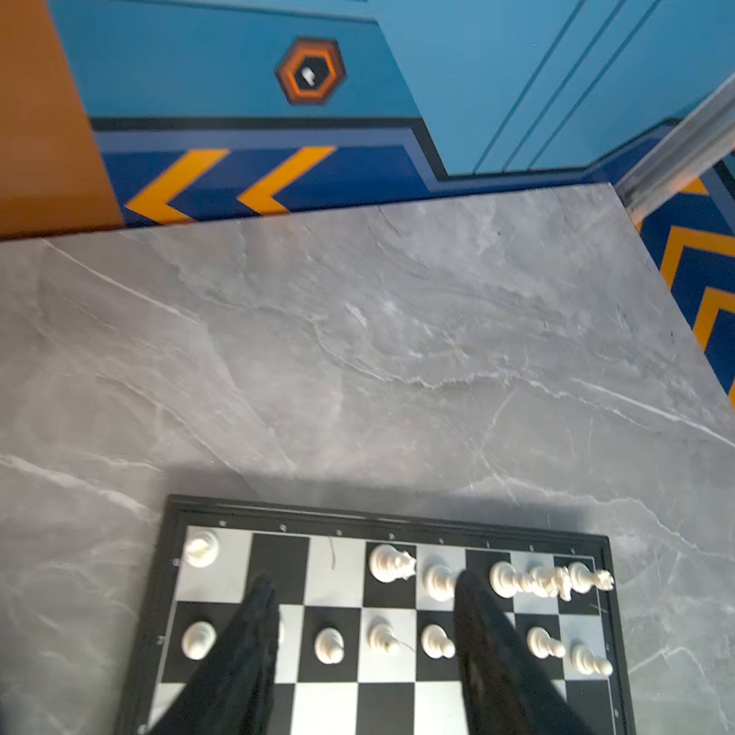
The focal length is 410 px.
<question>Say whether the arm needs to shift left or right to align with the white rook seen at (201, 549). Answer in a sentence.</question>
<answer>The answer is left.</answer>
<question>The chessboard seen at (336, 694) sideways from the fingers: how far? Tell me briefly.</question>
<answer>For the chessboard seen at (336, 694): 0.6 inches left.</answer>
<question>Would a 3 inches advance of the TCP along its approach vector fall short of the white rook seen at (201, 549)?</question>
<answer>yes</answer>
<question>Depth to the chessboard seen at (336, 694), please. Tell me briefly.</question>
<answer>9.1 inches.</answer>
<question>In the gripper frame, how far must I translate up or down so I'm aligned with the chessboard seen at (336, 694)? Answer in a sentence.</question>
<answer>Nudge it 6.8 inches down.</answer>
